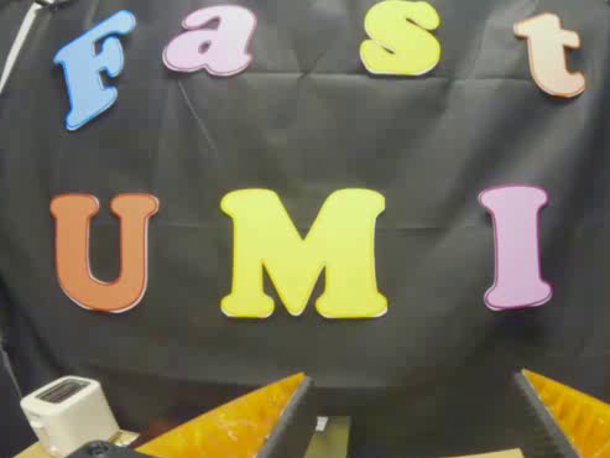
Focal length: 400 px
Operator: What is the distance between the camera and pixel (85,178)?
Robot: I'd estimate 90.8 centimetres.
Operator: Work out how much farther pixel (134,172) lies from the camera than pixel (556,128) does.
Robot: 13.5 centimetres behind.
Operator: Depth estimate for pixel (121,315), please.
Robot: 87.0 centimetres or so.
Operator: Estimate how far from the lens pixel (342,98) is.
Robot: Close to 85.6 centimetres.
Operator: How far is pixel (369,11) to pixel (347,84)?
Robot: They're about 24.7 centimetres apart.
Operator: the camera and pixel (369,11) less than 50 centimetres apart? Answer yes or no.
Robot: No
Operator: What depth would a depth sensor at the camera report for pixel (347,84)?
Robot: Roughly 85.3 centimetres from the viewpoint.
